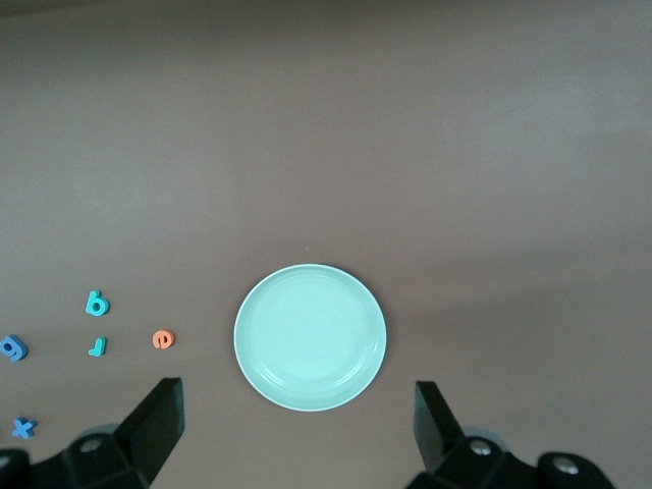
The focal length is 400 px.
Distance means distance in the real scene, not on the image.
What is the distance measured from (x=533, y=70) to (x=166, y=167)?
493 mm

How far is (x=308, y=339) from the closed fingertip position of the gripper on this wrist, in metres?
0.378

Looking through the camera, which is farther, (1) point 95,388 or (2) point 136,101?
(1) point 95,388

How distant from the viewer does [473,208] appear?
52.3cm

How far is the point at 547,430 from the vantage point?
553 millimetres

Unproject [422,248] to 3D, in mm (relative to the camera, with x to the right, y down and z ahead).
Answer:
(125, 3, 527)

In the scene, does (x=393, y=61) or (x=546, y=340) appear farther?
(x=546, y=340)

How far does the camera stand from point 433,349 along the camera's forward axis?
541 mm

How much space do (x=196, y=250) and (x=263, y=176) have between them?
0.132m

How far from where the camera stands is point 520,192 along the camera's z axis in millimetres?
522

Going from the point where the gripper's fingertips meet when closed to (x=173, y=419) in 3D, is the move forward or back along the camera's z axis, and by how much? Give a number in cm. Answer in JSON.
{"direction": "back", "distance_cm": 2.4}

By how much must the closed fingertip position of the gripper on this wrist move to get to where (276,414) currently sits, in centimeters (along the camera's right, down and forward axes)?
(-6.2, 17.5, 38.4)

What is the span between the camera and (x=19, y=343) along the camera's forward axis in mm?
527

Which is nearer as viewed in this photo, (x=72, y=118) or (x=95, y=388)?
(x=72, y=118)

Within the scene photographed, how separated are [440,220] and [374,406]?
27.3 centimetres

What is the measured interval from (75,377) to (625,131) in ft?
2.663

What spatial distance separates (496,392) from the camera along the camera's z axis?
0.547 m

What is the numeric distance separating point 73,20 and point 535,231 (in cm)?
65.5

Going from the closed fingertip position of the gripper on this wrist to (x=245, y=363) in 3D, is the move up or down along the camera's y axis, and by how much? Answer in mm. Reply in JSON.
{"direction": "down", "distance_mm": 94}

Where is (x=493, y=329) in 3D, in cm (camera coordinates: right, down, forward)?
(22.6, 11.5, 53.9)

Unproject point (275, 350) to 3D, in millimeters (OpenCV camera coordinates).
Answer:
(-72, 142, 535)

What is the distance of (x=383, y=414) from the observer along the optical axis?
54.9cm

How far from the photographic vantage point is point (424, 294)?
533 mm

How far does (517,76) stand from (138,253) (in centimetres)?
54.8

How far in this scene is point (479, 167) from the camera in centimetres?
51.8
